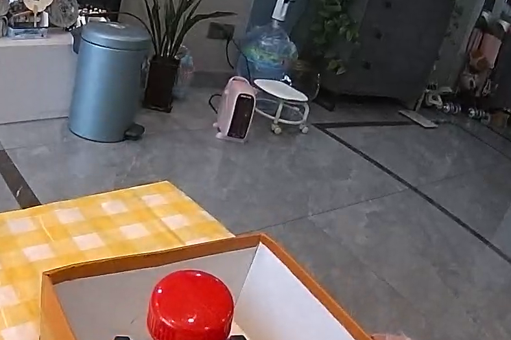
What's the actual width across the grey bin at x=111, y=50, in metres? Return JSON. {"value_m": 0.237}
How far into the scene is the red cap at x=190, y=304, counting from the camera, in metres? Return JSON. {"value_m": 0.120}
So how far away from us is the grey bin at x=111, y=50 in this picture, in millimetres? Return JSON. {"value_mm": 1551}
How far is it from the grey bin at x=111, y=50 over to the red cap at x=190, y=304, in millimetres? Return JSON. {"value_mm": 1584}
